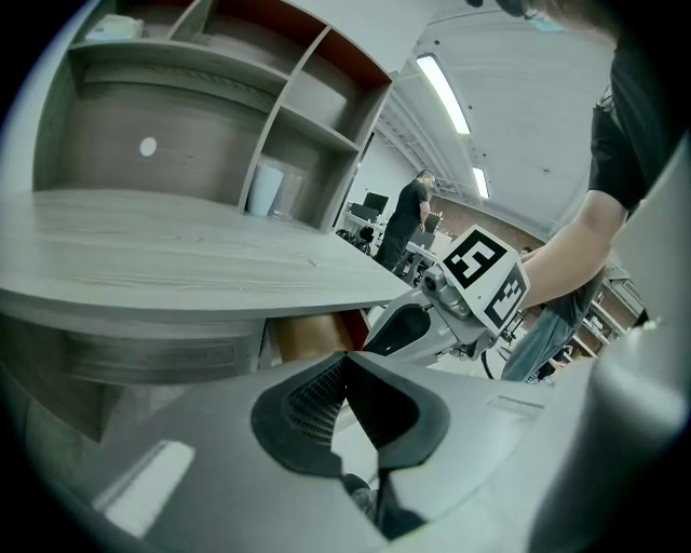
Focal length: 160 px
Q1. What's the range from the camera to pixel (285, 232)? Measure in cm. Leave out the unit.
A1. 34.4

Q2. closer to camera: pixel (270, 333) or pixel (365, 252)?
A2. pixel (270, 333)

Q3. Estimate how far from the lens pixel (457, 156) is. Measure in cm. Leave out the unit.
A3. 256.6

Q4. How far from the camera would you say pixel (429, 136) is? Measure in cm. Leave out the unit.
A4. 239.1

